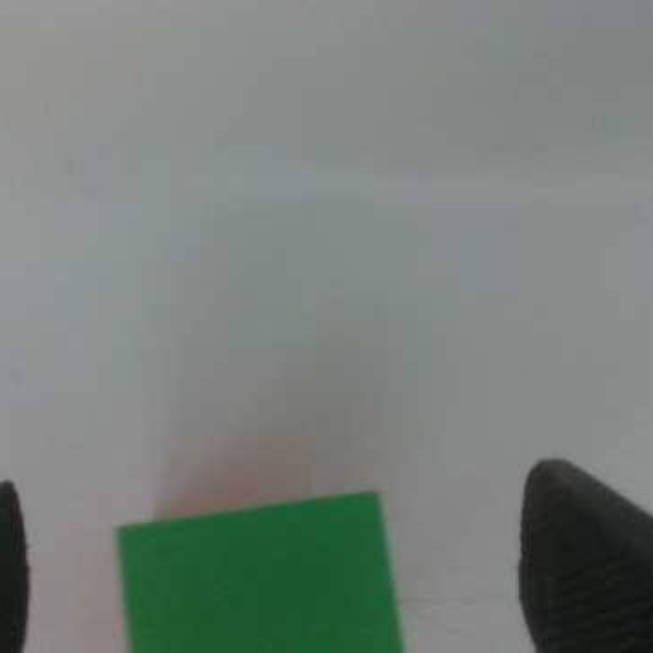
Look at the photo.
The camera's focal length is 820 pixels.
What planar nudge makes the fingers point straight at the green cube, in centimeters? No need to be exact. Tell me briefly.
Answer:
1 centimetre to the left and 2 centimetres down, roughly.
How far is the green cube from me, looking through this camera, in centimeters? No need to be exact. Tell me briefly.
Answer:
About 14 centimetres.
